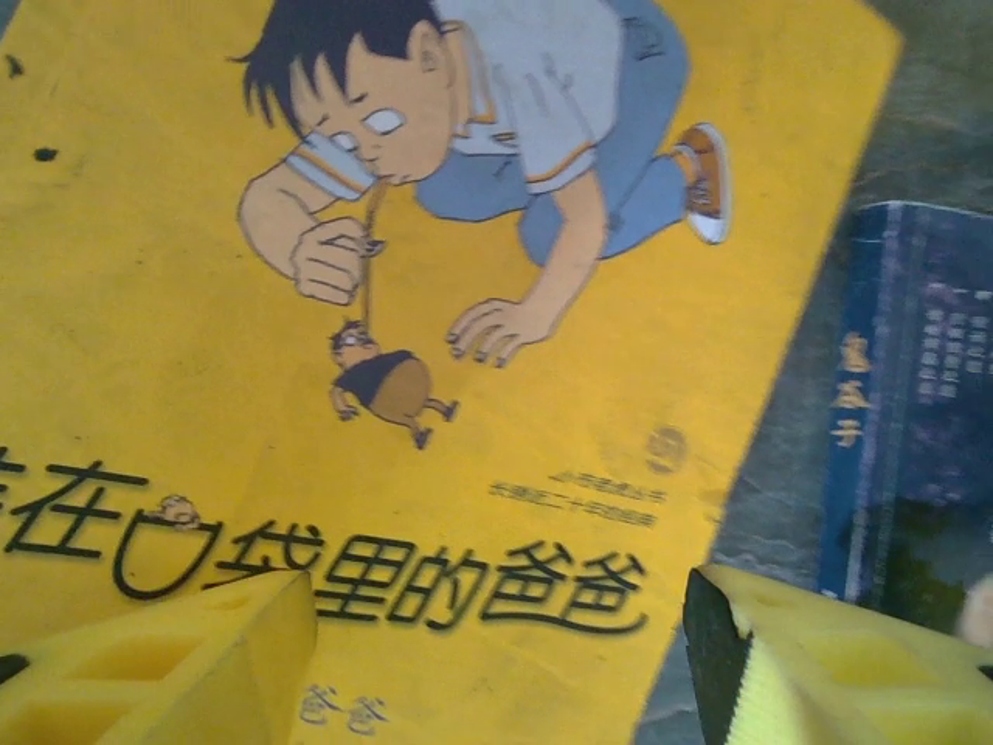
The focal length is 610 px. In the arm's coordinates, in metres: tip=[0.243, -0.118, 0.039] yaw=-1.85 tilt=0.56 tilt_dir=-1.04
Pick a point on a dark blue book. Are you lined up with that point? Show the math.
Dark blue book: pixel (908, 495)
Where the gripper would land: (458, 561)
Offset right in the image ≈ 0.122 m
Offset up in the image ≈ -0.002 m
Image right, in the arm's axes = (cos(yaw), sin(yaw)) = (cos(-1.85), sin(-1.85)) = (-0.276, -0.961)
Image up, in the arm's axes = (-sin(yaw), cos(yaw)) = (0.961, -0.276)
Move = offset right · image right + offset up · image up = 0.122 · (-0.276, -0.961) + (-0.002) · (0.961, -0.276) = (-0.036, -0.117) m
Target = tip + move = (0.243, -0.118) + (-0.036, -0.117) = (0.207, -0.235) m
Distance to move = √((-0.036)² + (-0.117)²) = 0.122 m
Lined up (within 0.02 m)? 0.122 ≥ 0.02, so no
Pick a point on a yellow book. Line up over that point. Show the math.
Yellow book: pixel (401, 301)
Where the gripper would land: (458, 561)
Offset right in the image ≈ -0.009 m
Offset up in the image ≈ 0.046 m
Image right, in the arm's axes = (cos(yaw), sin(yaw)) = (cos(-1.85), sin(-1.85)) = (-0.276, -0.961)
Image up, in the arm's axes = (-sin(yaw), cos(yaw)) = (0.961, -0.276)
Move = offset right · image right + offset up · image up = -0.009 · (-0.276, -0.961) + 0.046 · (0.961, -0.276) = (0.047, -0.004) m
Target = tip + move = (0.243, -0.118) + (0.047, -0.004) = (0.290, -0.122) m
Distance to move = √(0.047² + (-0.004)²) = 0.047 m
Lined up to begin with (within 0.02 m)? 0.047 ≥ 0.02, so no
